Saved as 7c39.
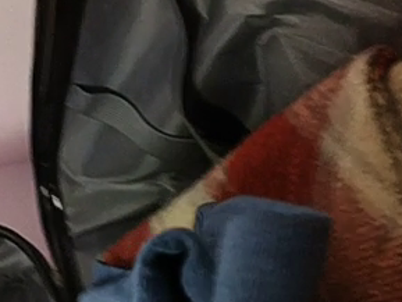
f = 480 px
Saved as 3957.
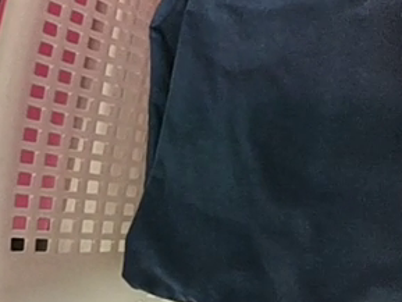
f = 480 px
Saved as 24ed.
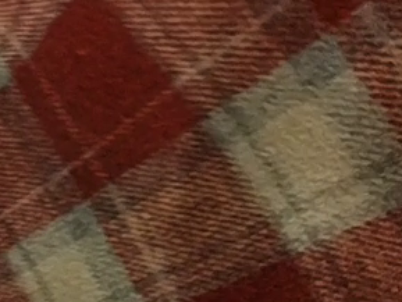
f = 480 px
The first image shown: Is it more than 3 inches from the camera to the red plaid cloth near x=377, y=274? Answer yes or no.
yes
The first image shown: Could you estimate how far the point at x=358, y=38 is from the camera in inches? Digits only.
6.3
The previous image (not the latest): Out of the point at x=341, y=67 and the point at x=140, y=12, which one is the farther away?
point at x=140, y=12
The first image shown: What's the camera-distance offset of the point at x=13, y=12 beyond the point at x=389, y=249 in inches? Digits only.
8.7
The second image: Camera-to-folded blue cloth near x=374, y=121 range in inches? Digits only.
8.5
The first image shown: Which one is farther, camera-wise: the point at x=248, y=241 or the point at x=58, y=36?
point at x=58, y=36
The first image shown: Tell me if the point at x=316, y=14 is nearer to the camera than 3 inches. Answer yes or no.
no
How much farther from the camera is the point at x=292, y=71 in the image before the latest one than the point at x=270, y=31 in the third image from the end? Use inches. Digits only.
1.9
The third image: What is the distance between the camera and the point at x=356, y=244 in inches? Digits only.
4.4
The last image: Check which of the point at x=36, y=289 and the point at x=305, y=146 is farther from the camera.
point at x=36, y=289
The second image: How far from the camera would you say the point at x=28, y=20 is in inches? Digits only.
8.1
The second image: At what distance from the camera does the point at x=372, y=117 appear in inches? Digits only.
8.5
